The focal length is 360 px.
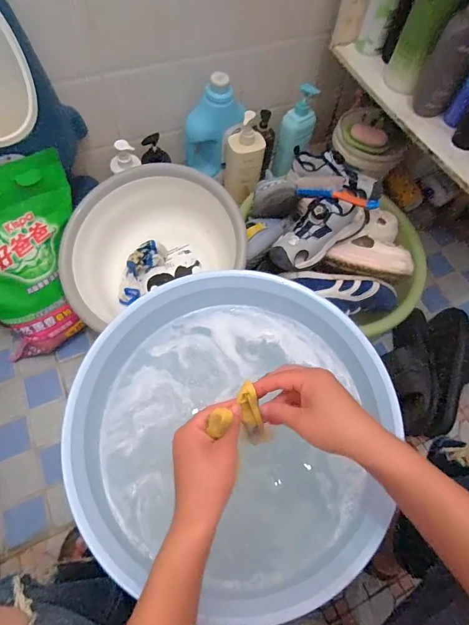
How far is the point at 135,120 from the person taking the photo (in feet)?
2.655

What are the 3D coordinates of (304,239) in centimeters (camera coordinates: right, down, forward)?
(12.2, -12.7, 62.5)

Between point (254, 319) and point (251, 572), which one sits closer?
point (251, 572)

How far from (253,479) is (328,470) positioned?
95 mm

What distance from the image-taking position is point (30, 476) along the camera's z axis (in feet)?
2.208

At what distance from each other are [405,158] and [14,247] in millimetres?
937

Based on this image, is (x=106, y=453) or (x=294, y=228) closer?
(x=106, y=453)

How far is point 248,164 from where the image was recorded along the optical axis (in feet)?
2.661

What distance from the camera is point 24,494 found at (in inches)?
25.92

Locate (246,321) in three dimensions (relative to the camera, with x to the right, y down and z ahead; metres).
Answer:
(0.017, 0.013, 0.534)

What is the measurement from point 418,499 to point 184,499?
0.636 feet

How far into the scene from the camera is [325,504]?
0.422m

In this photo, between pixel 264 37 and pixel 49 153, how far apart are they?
53.4 centimetres

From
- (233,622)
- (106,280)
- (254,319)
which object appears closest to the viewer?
(233,622)

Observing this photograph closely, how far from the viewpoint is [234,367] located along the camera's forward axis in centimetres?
49.7

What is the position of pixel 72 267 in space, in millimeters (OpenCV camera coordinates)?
(-309, -85, 681)

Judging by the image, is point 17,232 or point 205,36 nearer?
point 17,232

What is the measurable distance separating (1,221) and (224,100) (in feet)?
1.601

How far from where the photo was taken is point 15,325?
0.659 meters

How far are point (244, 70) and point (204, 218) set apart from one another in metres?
0.375

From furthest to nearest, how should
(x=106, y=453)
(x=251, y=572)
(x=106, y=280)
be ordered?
(x=106, y=280) > (x=106, y=453) > (x=251, y=572)

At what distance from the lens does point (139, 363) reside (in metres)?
0.495

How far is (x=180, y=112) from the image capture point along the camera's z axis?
0.847m
